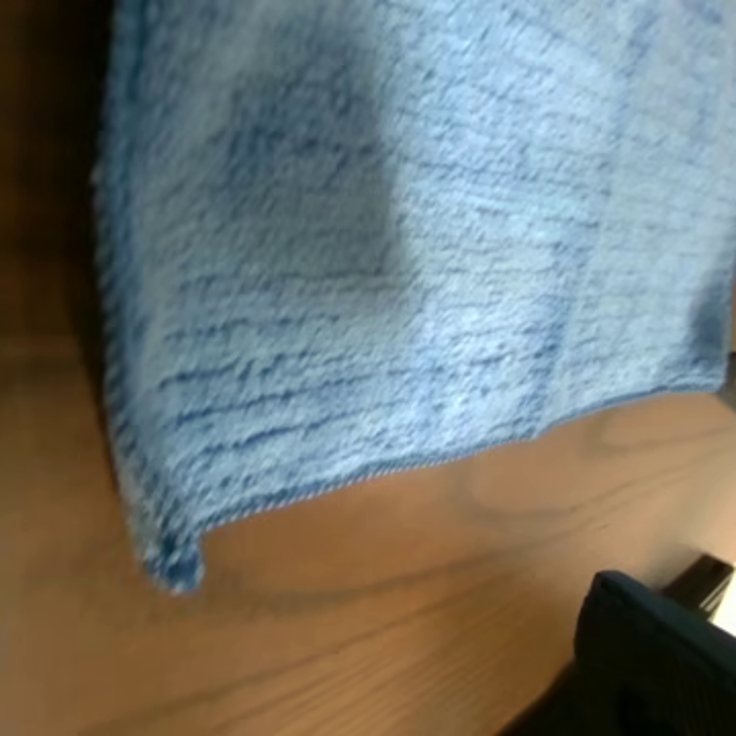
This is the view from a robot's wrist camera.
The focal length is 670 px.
Input: How far ahead of your fingertips is the cloth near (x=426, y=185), counting only the way the gripper faces?
1. 34 mm 2. 64 mm 3. 121 mm
Output: 2. 64 mm
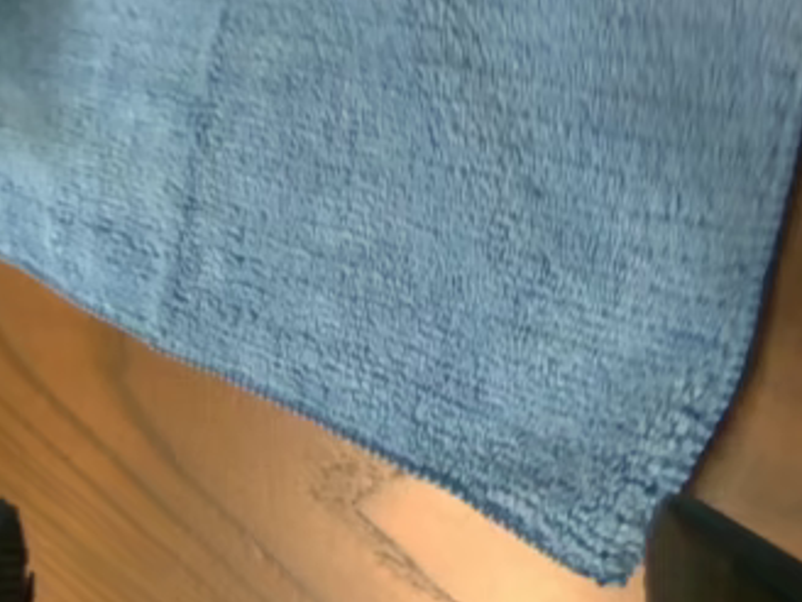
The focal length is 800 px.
Input: How far ahead of your fingertips is the cloth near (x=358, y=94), counting only the way the gripper faces?
1. 125 mm 2. 258 mm 3. 29 mm 4. 61 mm
Output: 1. 125 mm
